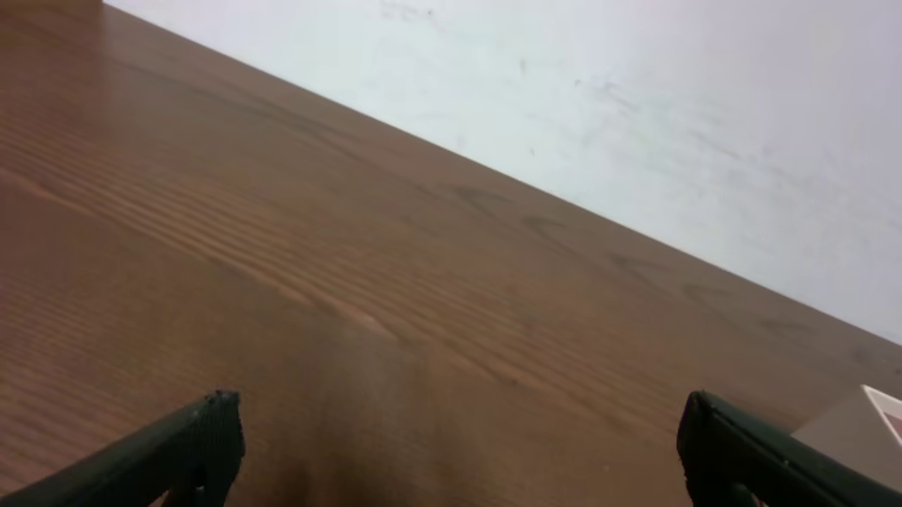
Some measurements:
Prompt: How far is the box seen at (867, 421) from the end effector fingertips?
Response: 31.7 cm.

